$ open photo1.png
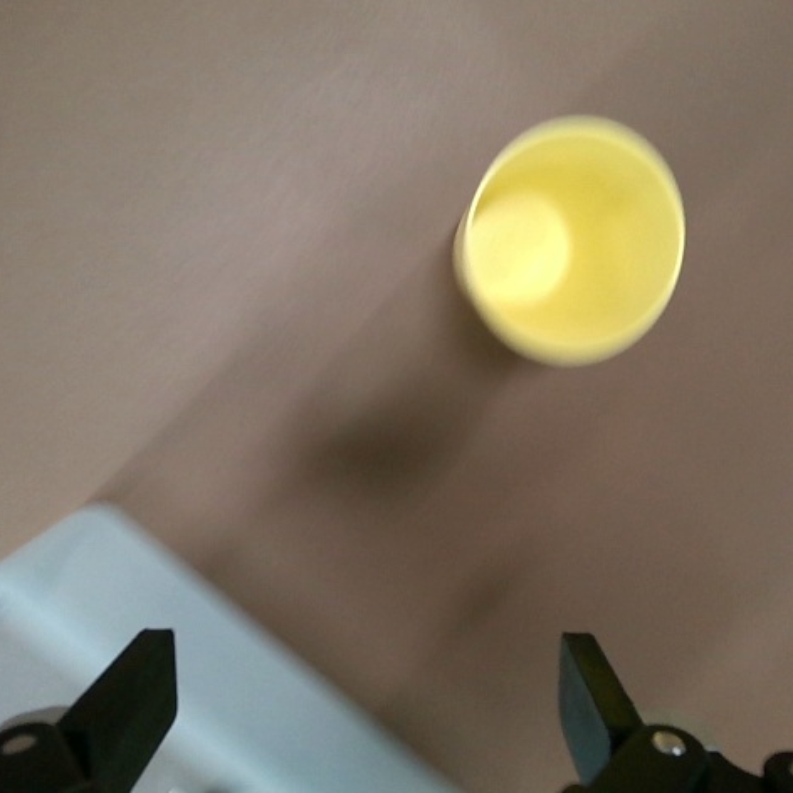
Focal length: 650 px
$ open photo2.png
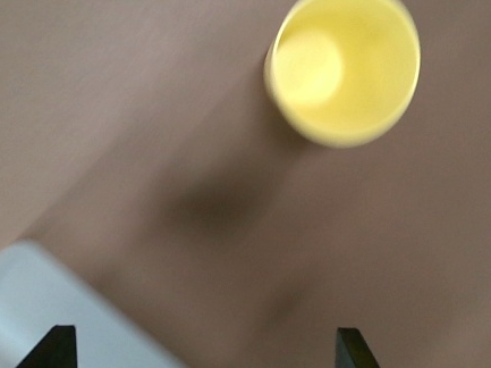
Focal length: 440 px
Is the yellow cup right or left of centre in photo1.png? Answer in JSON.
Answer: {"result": "right"}
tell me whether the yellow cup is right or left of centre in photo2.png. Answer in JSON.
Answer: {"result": "right"}
